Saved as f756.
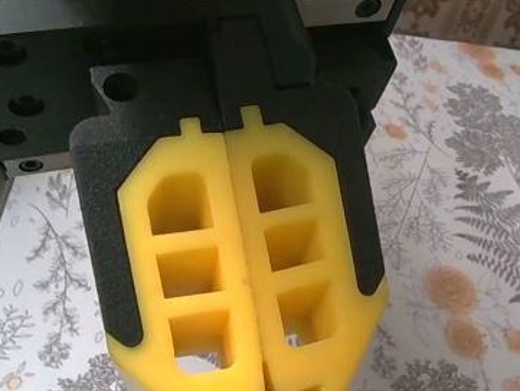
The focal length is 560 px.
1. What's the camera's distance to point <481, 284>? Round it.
41 cm.
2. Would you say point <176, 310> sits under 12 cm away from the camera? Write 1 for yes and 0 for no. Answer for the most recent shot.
1
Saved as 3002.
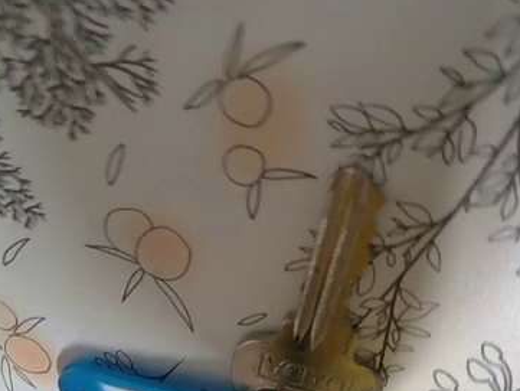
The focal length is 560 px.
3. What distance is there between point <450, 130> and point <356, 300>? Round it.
3 cm.
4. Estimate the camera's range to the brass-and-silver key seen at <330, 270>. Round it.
8 cm.
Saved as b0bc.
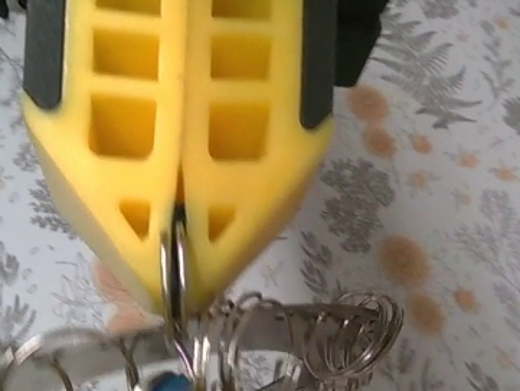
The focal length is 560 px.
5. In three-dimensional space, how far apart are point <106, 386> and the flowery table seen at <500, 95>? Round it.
43 cm.
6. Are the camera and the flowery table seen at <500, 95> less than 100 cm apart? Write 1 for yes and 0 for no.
1
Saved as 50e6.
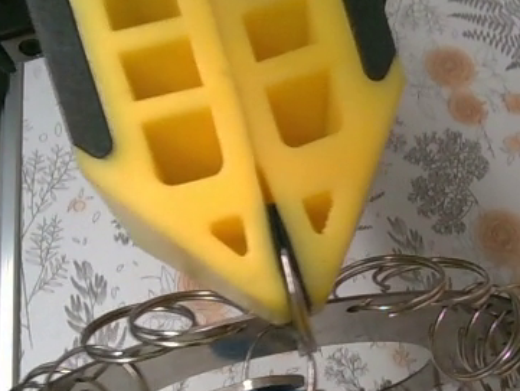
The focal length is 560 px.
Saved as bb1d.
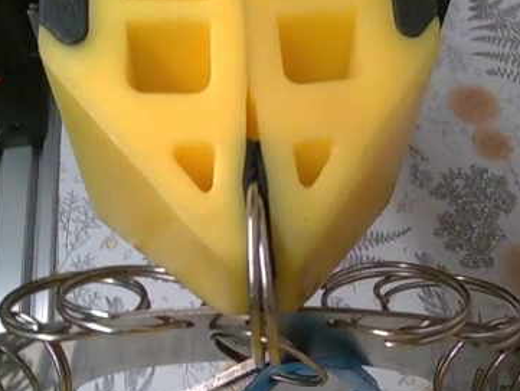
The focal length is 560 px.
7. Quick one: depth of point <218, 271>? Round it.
7 cm.
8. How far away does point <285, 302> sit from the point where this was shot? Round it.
7 cm.
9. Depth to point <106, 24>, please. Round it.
7 cm.
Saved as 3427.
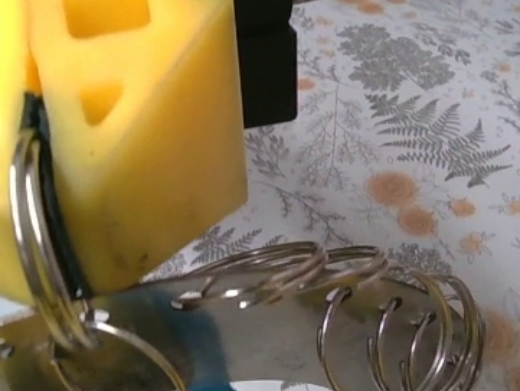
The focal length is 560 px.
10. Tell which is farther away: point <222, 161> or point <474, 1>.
Point <474, 1>.
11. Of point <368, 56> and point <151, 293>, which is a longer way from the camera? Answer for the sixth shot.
Point <368, 56>.
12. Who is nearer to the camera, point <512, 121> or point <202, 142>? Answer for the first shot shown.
Point <202, 142>.
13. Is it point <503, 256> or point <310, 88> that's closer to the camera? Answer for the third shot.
Point <310, 88>.
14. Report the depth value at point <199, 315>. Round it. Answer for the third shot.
10 cm.
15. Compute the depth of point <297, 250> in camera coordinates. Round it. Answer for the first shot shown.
11 cm.
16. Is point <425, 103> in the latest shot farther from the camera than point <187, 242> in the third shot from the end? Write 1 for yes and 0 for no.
1
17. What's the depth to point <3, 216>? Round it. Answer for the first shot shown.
39 cm.
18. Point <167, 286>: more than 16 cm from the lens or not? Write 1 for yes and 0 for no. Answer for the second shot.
0
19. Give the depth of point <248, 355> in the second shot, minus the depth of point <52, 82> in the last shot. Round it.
3 cm.
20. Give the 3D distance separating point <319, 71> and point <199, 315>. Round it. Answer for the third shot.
5 cm.
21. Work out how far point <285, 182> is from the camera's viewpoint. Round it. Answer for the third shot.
9 cm.
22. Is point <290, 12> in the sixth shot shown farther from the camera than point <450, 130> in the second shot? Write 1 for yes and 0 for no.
1
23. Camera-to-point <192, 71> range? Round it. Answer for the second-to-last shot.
8 cm.
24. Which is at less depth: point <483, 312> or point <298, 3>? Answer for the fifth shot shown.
Point <298, 3>.
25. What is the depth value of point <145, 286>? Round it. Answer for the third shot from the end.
34 cm.
